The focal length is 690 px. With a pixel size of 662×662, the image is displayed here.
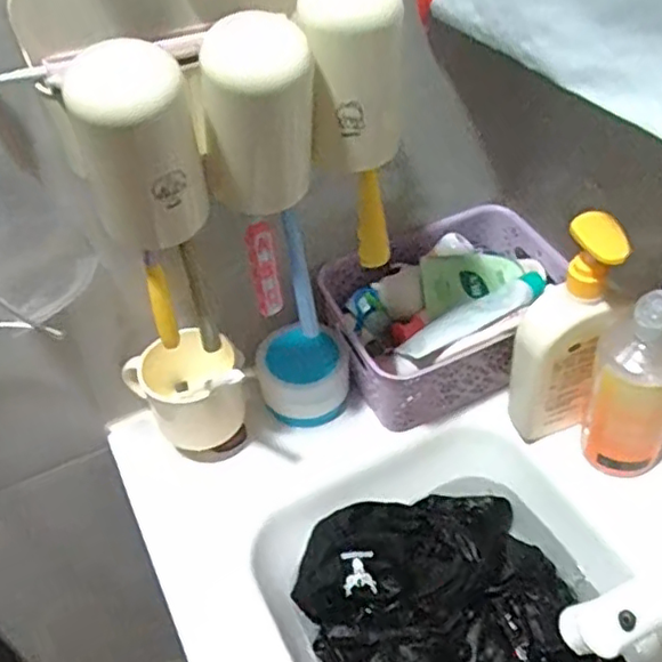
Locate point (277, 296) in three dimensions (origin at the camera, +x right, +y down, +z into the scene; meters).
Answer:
(-0.040, -0.026, 0.521)

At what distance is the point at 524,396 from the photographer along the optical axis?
24.34 inches

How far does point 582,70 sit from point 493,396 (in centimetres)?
35.8

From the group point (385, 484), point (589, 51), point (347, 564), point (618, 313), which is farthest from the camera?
point (385, 484)

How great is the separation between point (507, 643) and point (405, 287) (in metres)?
0.335

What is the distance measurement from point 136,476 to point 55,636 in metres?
0.235

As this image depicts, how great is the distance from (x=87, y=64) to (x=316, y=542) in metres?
0.442

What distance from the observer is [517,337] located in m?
0.595

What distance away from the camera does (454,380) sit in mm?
651

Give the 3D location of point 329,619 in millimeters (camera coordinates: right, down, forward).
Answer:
(-1, 252, 603)

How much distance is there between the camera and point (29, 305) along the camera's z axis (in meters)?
0.528

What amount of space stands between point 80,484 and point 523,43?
0.595m

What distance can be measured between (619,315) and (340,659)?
37.1cm

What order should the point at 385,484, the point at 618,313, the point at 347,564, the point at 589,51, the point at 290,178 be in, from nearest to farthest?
the point at 589,51 < the point at 290,178 < the point at 618,313 < the point at 347,564 < the point at 385,484

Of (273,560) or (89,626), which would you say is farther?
(89,626)

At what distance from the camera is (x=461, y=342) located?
635mm

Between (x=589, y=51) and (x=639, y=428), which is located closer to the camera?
(x=589, y=51)

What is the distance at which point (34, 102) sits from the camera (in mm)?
452

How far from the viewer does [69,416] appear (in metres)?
0.664

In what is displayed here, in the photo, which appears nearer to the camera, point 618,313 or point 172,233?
point 172,233

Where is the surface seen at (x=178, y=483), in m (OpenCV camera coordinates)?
(-0.170, 0.170, 0.770)

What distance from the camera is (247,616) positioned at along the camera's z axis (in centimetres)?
85.0

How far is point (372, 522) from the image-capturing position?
0.635 m
